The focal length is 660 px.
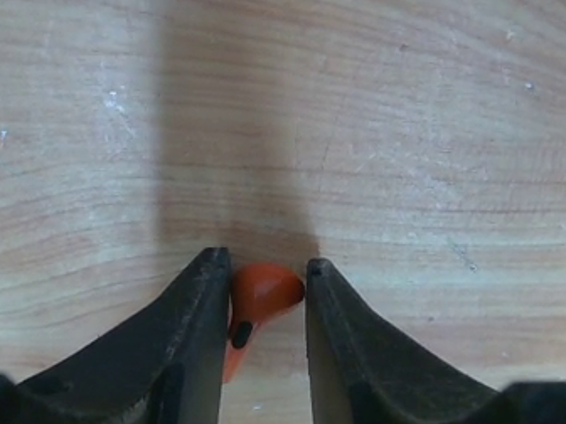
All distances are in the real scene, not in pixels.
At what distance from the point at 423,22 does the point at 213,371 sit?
8.1cm

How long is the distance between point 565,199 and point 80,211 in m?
0.110

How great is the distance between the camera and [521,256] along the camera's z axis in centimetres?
15.6

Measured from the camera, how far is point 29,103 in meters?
0.136

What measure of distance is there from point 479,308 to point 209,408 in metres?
0.073

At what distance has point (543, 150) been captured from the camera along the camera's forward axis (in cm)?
14.7

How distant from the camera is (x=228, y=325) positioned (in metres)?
0.149

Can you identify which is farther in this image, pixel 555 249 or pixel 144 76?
pixel 555 249

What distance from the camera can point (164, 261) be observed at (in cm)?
15.1

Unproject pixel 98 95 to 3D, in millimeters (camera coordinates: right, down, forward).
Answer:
(-39, -25, 136)

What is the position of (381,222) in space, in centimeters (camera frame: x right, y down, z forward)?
(2.2, 0.2, 15.1)

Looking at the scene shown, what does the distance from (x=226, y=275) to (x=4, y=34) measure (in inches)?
2.66

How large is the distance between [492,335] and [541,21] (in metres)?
0.075

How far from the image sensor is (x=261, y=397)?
166 millimetres

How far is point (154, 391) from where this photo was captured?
74 mm

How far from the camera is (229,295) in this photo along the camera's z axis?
0.149 metres

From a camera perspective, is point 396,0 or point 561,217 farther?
point 561,217

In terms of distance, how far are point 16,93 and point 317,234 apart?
72 millimetres

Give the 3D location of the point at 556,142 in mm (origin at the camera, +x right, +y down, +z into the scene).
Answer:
(60, -16, 146)

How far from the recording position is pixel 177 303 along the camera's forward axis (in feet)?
0.357
